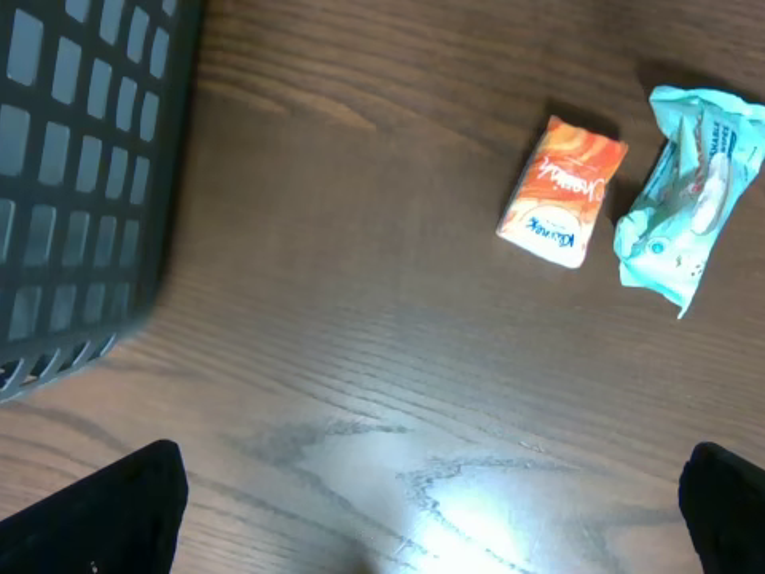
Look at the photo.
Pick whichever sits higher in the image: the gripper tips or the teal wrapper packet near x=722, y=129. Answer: The teal wrapper packet near x=722, y=129 is higher in the image.
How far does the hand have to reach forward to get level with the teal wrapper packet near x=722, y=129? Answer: 21.0 centimeters from the fingertips.
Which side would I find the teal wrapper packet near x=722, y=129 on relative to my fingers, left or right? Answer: Hmm, right.
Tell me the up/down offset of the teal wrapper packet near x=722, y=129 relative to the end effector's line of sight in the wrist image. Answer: 2.8 centimeters up relative to the gripper axis.
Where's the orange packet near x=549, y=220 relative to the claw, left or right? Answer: I'm going with right.
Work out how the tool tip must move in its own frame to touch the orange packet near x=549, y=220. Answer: Shift 6.5 centimeters right, 2.0 centimeters down and 20.3 centimeters forward.
